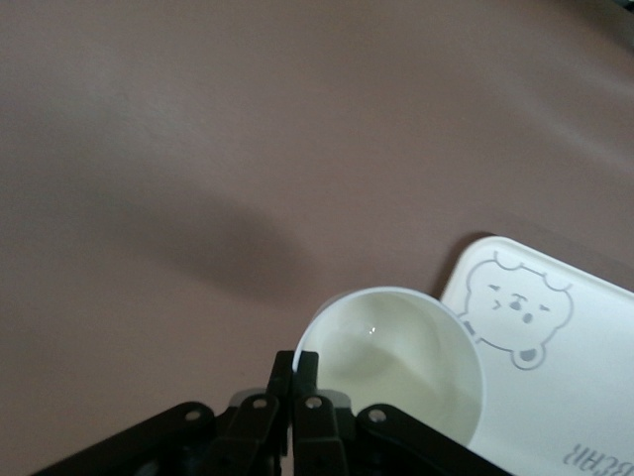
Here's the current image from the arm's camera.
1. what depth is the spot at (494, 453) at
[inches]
The depth is 14.2 in.
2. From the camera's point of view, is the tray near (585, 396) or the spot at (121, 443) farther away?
The tray near (585, 396), it's more distant.
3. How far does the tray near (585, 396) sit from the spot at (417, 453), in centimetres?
About 35.6 cm, straight-line.
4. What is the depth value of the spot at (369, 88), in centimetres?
I'd say 32.8 cm.
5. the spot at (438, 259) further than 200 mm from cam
yes
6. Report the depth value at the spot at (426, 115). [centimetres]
Close to 33.1 cm.
